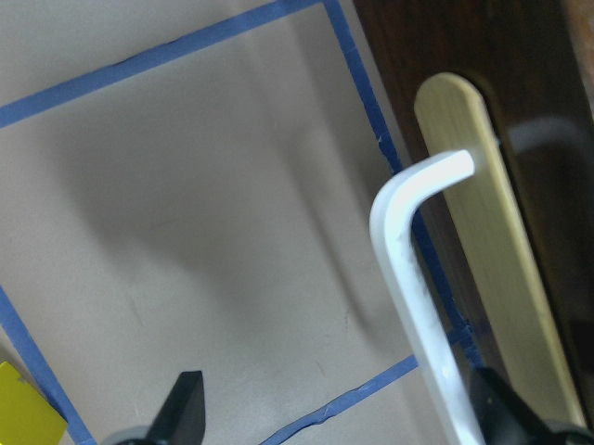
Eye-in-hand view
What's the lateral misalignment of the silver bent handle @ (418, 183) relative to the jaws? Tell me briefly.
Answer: 2.5 cm right.
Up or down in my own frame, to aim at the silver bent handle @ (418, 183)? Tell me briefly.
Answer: Up, in its own frame.
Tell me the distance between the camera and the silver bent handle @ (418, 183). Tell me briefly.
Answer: 13.4 cm, roughly.
